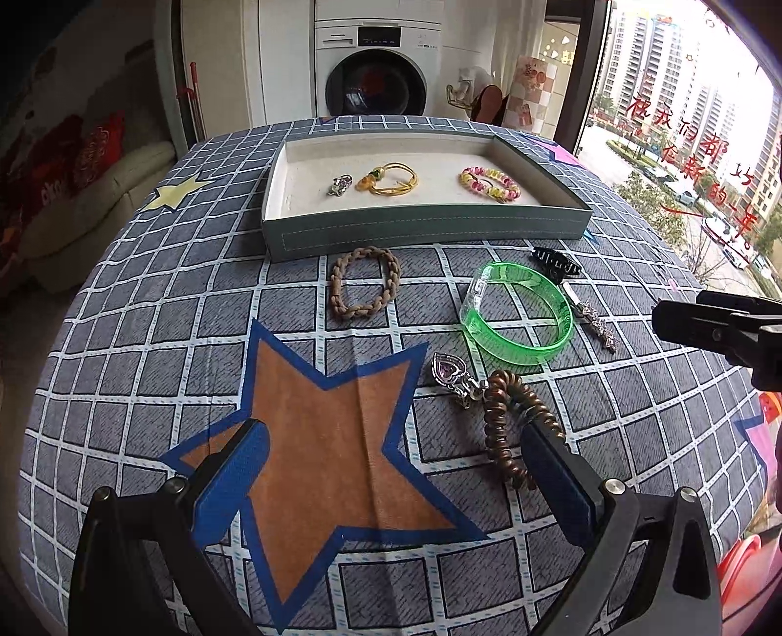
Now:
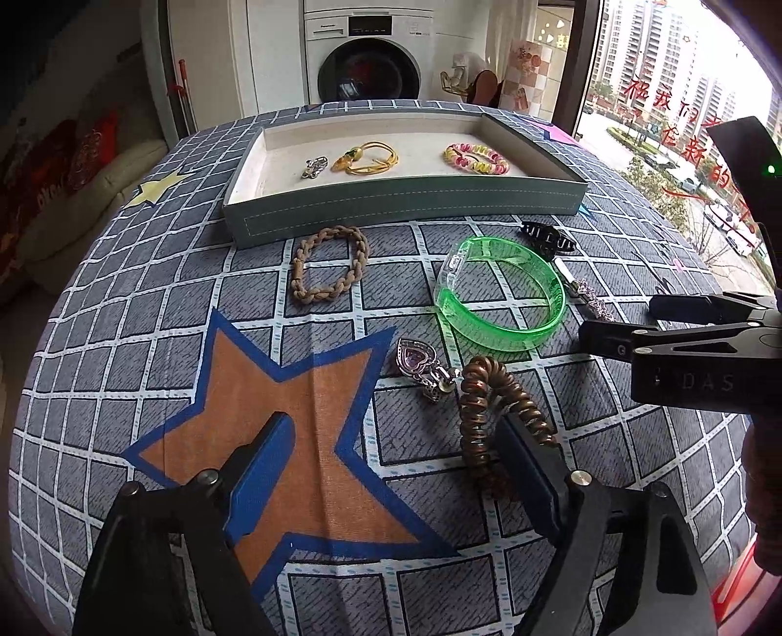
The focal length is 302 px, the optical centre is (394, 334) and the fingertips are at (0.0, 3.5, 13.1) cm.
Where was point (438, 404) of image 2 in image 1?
[468, 410]
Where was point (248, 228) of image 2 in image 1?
[284, 243]
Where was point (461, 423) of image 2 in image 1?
[486, 425]
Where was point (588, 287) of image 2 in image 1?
[591, 308]
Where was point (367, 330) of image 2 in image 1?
[404, 344]
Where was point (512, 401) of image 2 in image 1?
[528, 406]
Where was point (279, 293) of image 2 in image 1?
[319, 307]
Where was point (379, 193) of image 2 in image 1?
[407, 217]
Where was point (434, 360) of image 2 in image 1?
[464, 373]
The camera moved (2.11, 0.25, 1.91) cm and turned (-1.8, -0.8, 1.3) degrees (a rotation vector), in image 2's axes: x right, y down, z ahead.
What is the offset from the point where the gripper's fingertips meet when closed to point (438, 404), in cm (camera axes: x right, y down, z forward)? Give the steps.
Match in image 1: (468, 410)
Lens distortion: too large to triangulate
Depth: about 12.7 cm
Right of the camera = (x - centre x) * depth / focal length = (438 - 394) * 12.7 / 302 = 1.9 cm
Down from the camera = (y - centre y) * depth / focal length = (404 - 334) * 12.7 / 302 = 2.9 cm
Offset = (right, down, depth) - fingertips = (1.9, 2.9, 12.7) - (0.0, 3.5, 13.1) = (1.9, -0.6, -0.4) cm
If I closed now, would that point be between the fingertips? yes
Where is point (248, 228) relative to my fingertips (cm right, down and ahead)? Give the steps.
Match in image 1: (284, 243)
Lens distortion: too large to triangulate
Depth: about 17.2 cm
Right of the camera: about -9.6 cm
Down from the camera: about -6.9 cm
Offset = (right, down, depth) - fingertips = (-9.6, -6.9, 17.2) - (0.0, 3.5, 13.1) = (-9.6, -10.4, 4.1) cm
If I closed now, would that point be between the fingertips? no
